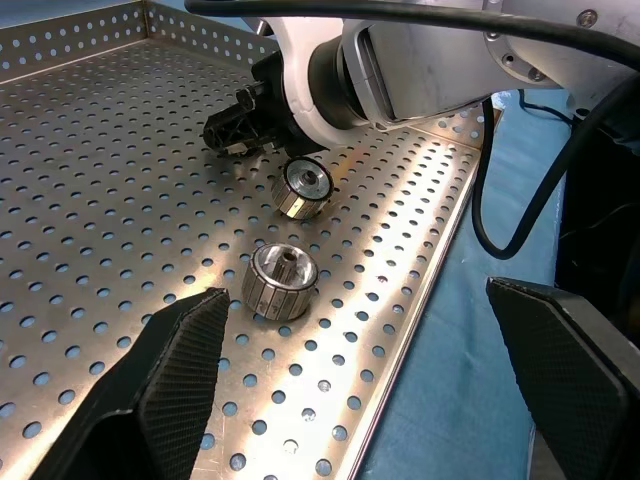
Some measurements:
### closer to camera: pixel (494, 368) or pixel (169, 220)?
pixel (494, 368)

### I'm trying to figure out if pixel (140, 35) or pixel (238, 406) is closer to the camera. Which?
pixel (238, 406)

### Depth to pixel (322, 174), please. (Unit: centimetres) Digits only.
28.0

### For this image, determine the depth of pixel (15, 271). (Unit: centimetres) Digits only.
21.5

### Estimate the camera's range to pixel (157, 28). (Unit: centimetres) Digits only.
42.5

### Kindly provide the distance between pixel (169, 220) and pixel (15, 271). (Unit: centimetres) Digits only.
8.8

